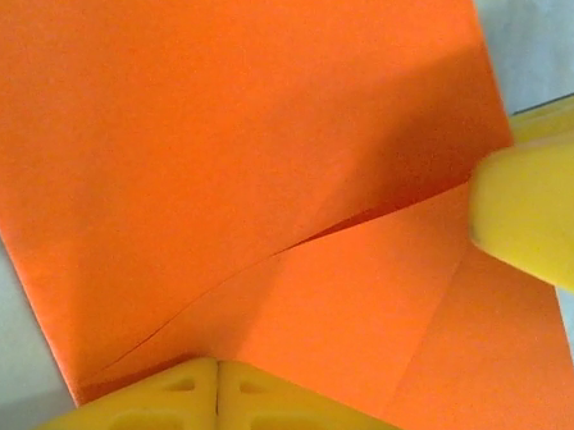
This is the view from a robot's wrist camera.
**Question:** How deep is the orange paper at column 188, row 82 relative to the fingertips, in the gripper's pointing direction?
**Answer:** 0.5 in

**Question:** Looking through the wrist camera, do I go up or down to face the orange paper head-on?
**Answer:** up

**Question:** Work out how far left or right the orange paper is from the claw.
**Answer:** left 0.2 in

